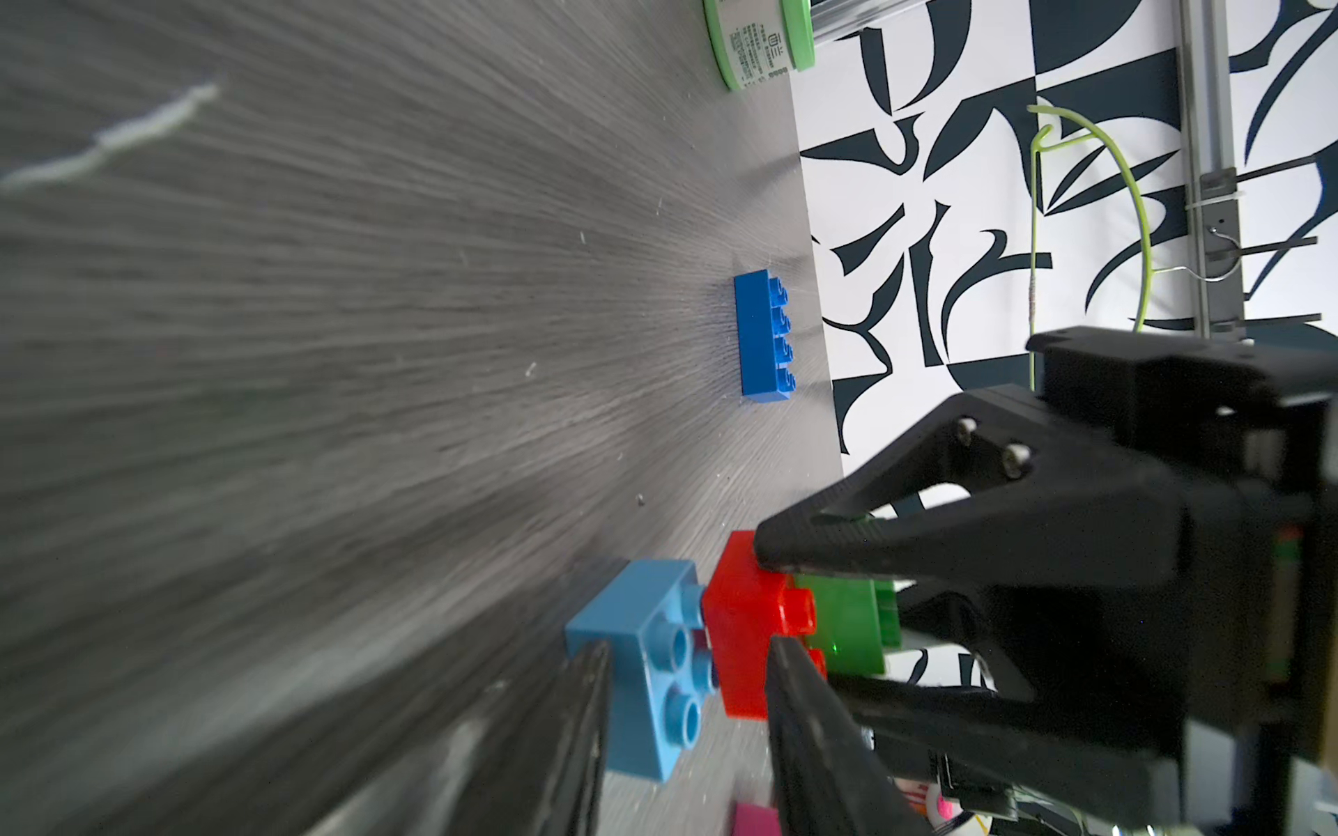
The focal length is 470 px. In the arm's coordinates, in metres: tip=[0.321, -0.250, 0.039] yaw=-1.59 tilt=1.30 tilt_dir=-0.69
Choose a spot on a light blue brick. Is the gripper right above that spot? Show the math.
Light blue brick: pixel (643, 651)
Where the gripper would land: (673, 667)
Error right in the picture ≈ -0.007 m
Error up in the picture ≈ 0.004 m
Picture right, in the arm's axes = (cos(yaw), sin(yaw)) = (cos(-1.59), sin(-1.59)) = (-0.019, -1.000)
Picture up, in the arm's axes = (-sin(yaw), cos(yaw)) = (1.000, -0.019)
Move = error right * picture right + error up * picture up = -0.007 * (-0.019, -1.000) + 0.004 * (1.000, -0.019) = (0.004, 0.007) m
Target = tip + move = (0.321, -0.250) + (0.004, 0.007) = (0.325, -0.243) m
Distance to move = sqrt(0.004^2 + 0.007^2) = 0.008 m
Lined up (within 0.02 m)? 0.008 < 0.02, so yes
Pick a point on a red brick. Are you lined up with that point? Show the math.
Red brick: pixel (746, 622)
Where the gripper would land: (673, 667)
Error right in the picture ≈ 0.010 m
Error up in the picture ≈ 0.008 m
Picture right, in the arm's axes = (cos(yaw), sin(yaw)) = (cos(-1.59), sin(-1.59)) = (-0.019, -1.000)
Picture up, in the arm's axes = (-sin(yaw), cos(yaw)) = (1.000, -0.019)
Move = error right * picture right + error up * picture up = 0.010 * (-0.019, -1.000) + 0.008 * (1.000, -0.019) = (0.008, -0.010) m
Target = tip + move = (0.321, -0.250) + (0.008, -0.010) = (0.329, -0.260) m
Distance to move = sqrt(0.008^2 + (-0.010)^2) = 0.013 m
Lined up (within 0.02 m)? 0.013 < 0.02, so yes
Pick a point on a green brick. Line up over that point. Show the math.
Green brick: pixel (847, 629)
Where the gripper would land: (673, 667)
Error right in the picture ≈ 0.027 m
Error up in the picture ≈ 0.007 m
Picture right, in the arm's axes = (cos(yaw), sin(yaw)) = (cos(-1.59), sin(-1.59)) = (-0.019, -1.000)
Picture up, in the arm's axes = (-sin(yaw), cos(yaw)) = (1.000, -0.019)
Move = error right * picture right + error up * picture up = 0.027 * (-0.019, -1.000) + 0.007 * (1.000, -0.019) = (0.006, -0.027) m
Target = tip + move = (0.321, -0.250) + (0.006, -0.027) = (0.327, -0.277) m
Distance to move = sqrt(0.006^2 + (-0.027)^2) = 0.028 m
Lined up already (within 0.02 m)? 0.028 >= 0.02, so no
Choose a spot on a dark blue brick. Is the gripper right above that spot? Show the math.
Dark blue brick: pixel (761, 338)
Where the gripper would land: (673, 667)
Error right in the picture ≈ 0.114 m
Error up in the picture ≈ 0.131 m
Picture right, in the arm's axes = (cos(yaw), sin(yaw)) = (cos(-1.59), sin(-1.59)) = (-0.019, -1.000)
Picture up, in the arm's axes = (-sin(yaw), cos(yaw)) = (1.000, -0.019)
Move = error right * picture right + error up * picture up = 0.114 * (-0.019, -1.000) + 0.131 * (1.000, -0.019) = (0.129, -0.116) m
Target = tip + move = (0.321, -0.250) + (0.129, -0.116) = (0.450, -0.366) m
Distance to move = sqrt(0.129^2 + (-0.116)^2) = 0.173 m
Lined up (within 0.02 m)? 0.173 >= 0.02, so no
